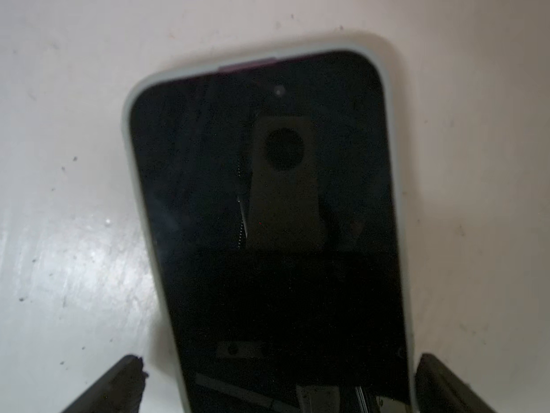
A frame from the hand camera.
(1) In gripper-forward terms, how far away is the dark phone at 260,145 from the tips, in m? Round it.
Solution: 0.02 m.
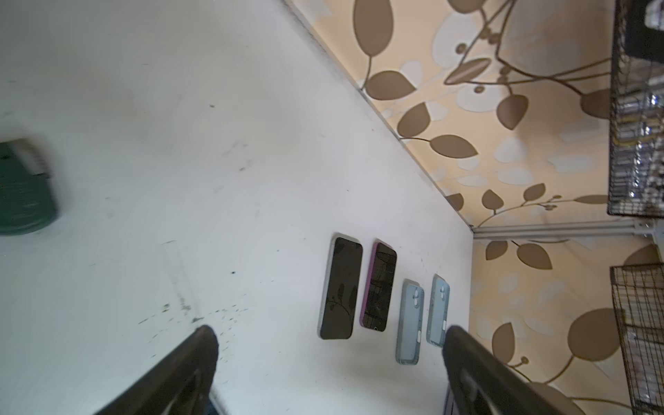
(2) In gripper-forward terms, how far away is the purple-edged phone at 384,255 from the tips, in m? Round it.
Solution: 0.31 m.
